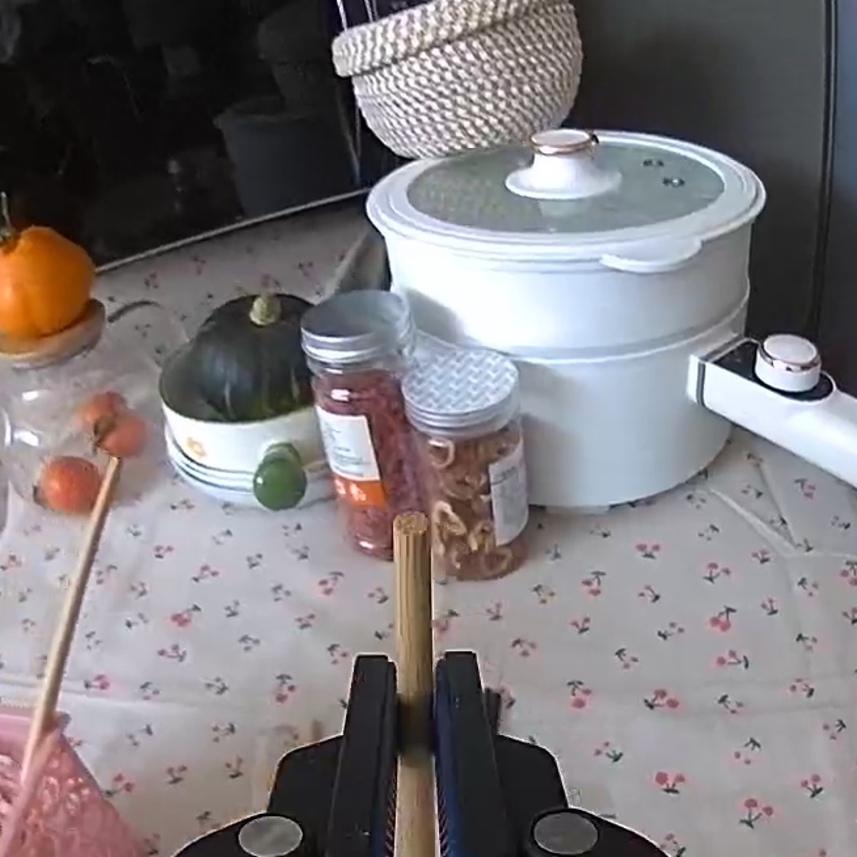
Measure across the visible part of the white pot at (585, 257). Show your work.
True size: about 21.6 cm
Edge pixels: (550, 132), (634, 498)
Apparent size = sqrt((634 - 550)^2 + (498 - 132)^2) = 376 px
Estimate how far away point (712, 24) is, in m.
0.57
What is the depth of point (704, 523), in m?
0.46
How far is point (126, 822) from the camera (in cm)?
34.2
